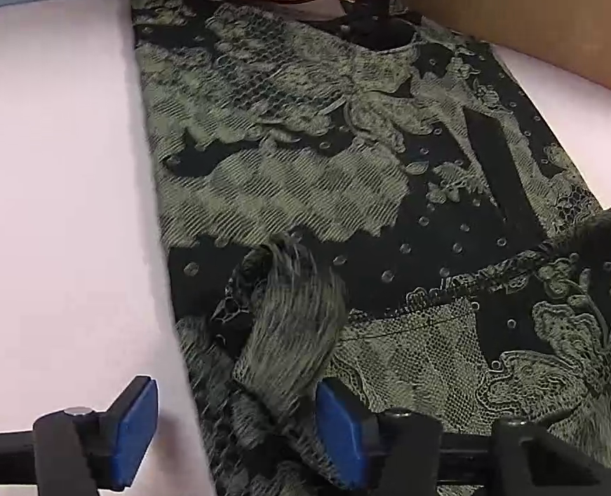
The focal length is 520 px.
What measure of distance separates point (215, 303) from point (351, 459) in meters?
0.114

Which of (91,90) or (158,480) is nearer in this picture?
(158,480)

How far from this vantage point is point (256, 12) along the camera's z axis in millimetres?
347

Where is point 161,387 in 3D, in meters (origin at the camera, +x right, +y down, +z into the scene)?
(-0.052, 0.051, 0.182)

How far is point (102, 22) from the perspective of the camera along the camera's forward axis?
1.025 feet

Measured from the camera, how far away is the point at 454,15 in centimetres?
45.0

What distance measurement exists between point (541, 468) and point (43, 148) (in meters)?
0.245

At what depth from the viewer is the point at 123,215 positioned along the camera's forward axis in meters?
0.223

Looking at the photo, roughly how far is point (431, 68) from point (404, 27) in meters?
0.046

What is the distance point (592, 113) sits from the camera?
1.540 ft

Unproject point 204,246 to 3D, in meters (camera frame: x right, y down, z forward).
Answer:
(-0.043, -0.001, 0.223)

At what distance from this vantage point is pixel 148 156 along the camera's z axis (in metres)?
0.247

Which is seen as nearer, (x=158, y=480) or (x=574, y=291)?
(x=158, y=480)

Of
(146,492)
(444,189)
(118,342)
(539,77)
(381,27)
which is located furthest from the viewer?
(539,77)

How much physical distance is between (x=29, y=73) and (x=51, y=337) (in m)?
0.173

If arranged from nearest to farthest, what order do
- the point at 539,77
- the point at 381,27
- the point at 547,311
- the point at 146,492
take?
the point at 146,492
the point at 547,311
the point at 381,27
the point at 539,77

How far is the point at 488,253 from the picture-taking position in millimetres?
276

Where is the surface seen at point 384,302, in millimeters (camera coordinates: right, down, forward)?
(36, 24, 233)

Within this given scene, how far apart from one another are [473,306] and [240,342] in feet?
0.381

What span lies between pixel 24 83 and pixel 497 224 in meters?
0.283

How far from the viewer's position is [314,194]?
26.2cm

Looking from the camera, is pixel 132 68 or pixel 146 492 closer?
pixel 146 492

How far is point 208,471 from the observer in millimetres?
168
